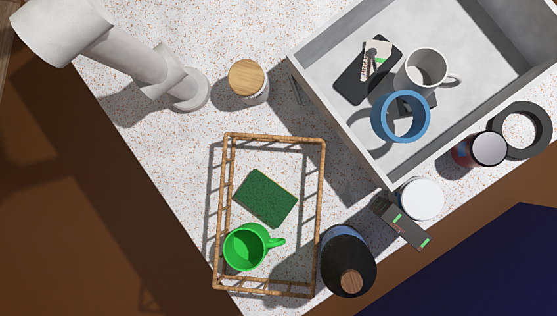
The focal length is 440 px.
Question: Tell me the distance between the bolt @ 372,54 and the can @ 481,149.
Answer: The straight-line distance between the bolt @ 372,54 and the can @ 481,149 is 0.279m.

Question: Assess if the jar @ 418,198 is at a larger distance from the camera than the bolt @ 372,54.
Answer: Nope

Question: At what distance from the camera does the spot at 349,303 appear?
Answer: The depth of the spot at 349,303 is 1.776m.

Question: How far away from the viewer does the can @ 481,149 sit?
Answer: The camera depth at the can @ 481,149 is 0.778m.

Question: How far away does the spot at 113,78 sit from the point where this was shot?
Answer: Seen from the camera, the spot at 113,78 lies at a depth of 0.978m.

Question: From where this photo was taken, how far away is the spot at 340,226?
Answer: The estimated depth of the spot at 340,226 from the camera is 0.866m.

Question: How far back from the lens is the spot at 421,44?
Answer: The spot at 421,44 appears at a camera distance of 0.910m.

